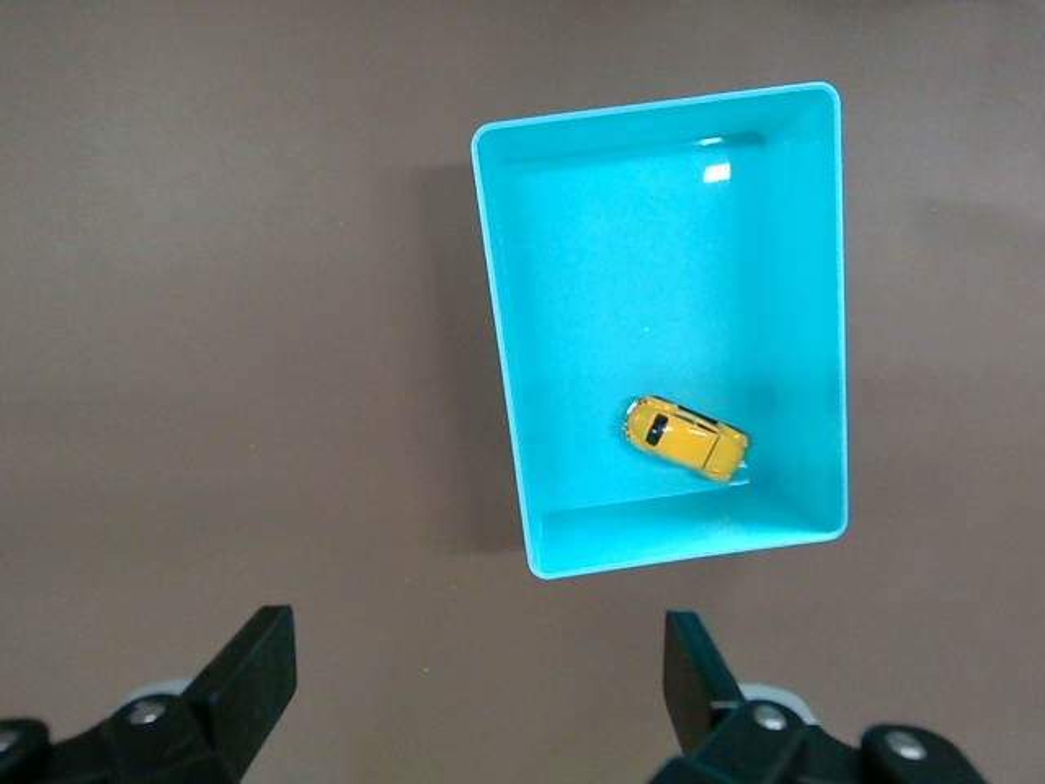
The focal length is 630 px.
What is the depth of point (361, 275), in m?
0.52
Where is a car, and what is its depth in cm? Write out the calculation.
Position in the image: (684, 438)
Opposite edges: (628, 413), (742, 462)
Size in the image = √((742 − 628)² + (462 − 413)²) = 124 px
Real size ≈ 10.5 cm
Distance from the camera = focal length × real size ÷ size in the image = 630 × 10.5 ÷ 124 = 53.3 cm
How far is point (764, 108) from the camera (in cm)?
43.0
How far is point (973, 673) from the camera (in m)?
0.61
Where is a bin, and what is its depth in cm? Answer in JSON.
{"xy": [604, 327], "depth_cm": 53.2}
